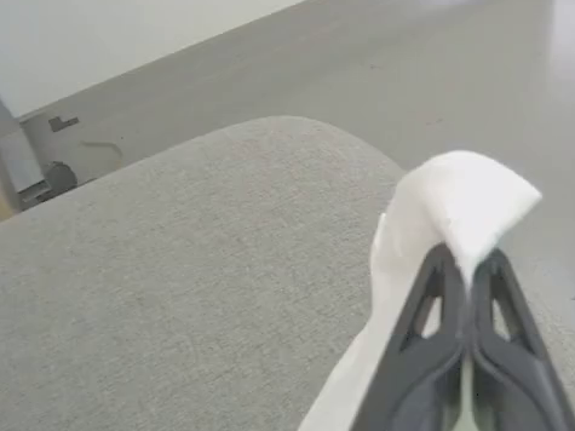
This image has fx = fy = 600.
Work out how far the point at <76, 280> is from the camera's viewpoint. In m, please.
about 0.380 m
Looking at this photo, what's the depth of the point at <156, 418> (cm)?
about 30.7 cm
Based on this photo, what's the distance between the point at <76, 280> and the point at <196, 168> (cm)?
about 10.9 cm
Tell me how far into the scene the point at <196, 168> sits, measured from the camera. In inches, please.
about 17.4 in
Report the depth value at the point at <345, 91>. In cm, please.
about 107.0 cm
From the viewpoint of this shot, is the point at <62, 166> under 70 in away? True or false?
true
